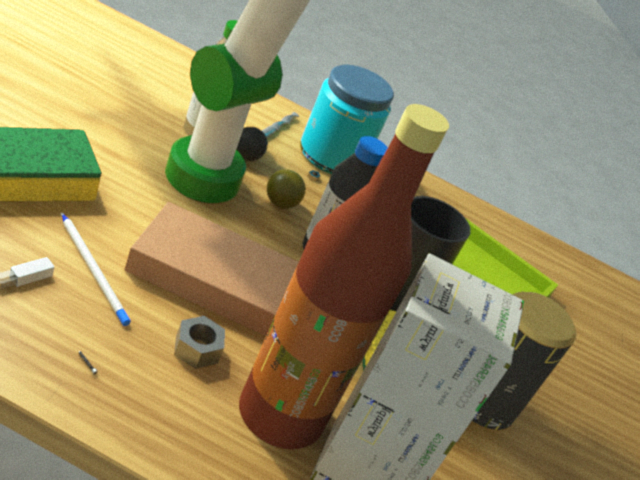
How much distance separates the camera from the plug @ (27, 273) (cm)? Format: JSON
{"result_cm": 73.6}
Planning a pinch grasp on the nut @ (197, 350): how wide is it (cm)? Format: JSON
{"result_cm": 3.9}
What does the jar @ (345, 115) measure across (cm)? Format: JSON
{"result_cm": 8.2}
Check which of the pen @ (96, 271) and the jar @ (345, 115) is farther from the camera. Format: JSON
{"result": "jar"}
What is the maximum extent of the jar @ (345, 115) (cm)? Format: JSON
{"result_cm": 12.8}
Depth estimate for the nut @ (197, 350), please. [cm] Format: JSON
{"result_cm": 72.4}
